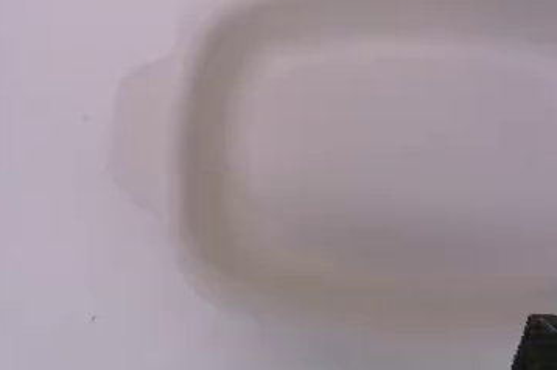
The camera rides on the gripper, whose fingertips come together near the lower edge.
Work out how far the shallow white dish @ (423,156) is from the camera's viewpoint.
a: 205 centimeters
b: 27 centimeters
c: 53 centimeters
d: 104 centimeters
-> b
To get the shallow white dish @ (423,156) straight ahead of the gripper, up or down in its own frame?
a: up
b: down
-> b
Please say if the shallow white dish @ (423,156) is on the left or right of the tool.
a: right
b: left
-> a
